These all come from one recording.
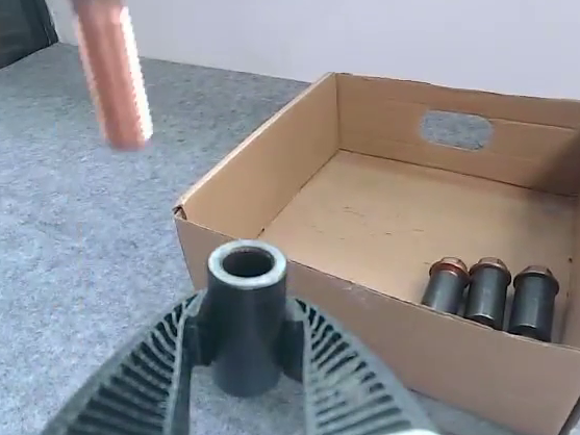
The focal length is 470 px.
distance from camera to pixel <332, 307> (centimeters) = 20.1
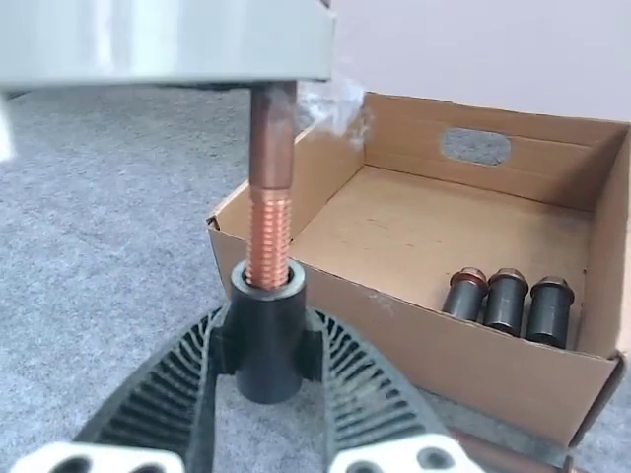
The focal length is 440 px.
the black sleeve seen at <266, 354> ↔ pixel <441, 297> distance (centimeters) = 18.1
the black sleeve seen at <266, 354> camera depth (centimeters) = 11.0
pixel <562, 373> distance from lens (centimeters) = 16.7
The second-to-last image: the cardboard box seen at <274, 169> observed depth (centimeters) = 30.1
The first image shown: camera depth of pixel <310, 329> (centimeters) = 11.0
